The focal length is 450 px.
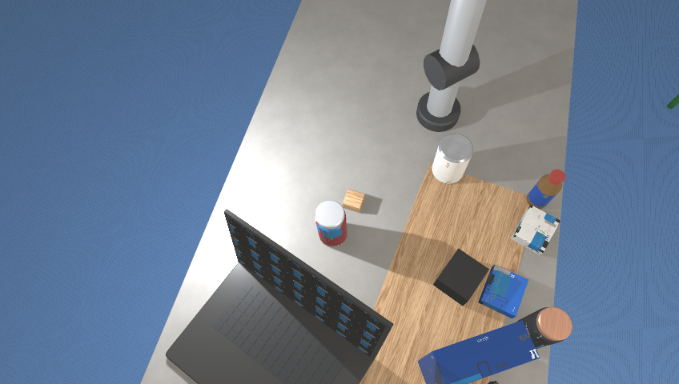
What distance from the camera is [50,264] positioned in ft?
6.325

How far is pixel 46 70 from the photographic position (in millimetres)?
2383

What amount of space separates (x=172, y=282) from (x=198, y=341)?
40.96 inches

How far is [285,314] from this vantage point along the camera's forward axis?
0.932 m

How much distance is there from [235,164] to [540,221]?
0.713 metres

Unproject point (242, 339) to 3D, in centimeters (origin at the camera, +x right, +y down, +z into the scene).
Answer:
(-19.7, 30.0, 91.5)

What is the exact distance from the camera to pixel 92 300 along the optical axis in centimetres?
185.5

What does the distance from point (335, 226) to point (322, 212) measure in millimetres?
40

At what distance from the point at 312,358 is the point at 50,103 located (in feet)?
6.994

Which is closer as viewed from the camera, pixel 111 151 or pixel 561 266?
pixel 561 266

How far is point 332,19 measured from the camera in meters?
1.288

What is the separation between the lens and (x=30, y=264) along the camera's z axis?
1931 mm

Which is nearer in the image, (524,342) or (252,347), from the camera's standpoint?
(524,342)

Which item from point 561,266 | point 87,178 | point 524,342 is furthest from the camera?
point 87,178

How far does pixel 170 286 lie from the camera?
1866 millimetres

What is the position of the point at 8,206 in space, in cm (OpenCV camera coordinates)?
(-150.8, 6.4, 205.3)

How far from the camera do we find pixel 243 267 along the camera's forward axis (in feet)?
3.211

